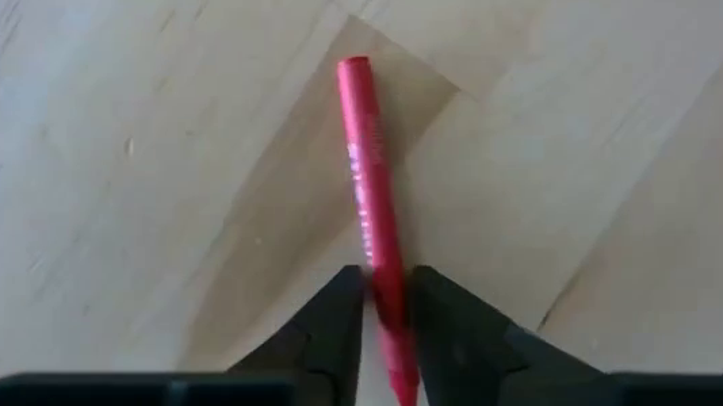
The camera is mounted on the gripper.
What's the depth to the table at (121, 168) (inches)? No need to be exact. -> It's 4 in away.
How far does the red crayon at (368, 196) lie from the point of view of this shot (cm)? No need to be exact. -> 10 cm.
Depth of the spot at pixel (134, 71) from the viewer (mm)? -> I'd say 98 mm.
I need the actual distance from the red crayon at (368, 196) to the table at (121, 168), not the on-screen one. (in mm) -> I'd say 58 mm.
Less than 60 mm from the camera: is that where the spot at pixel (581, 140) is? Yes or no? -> No.
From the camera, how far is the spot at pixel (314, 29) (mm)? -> Estimated at 99 mm.
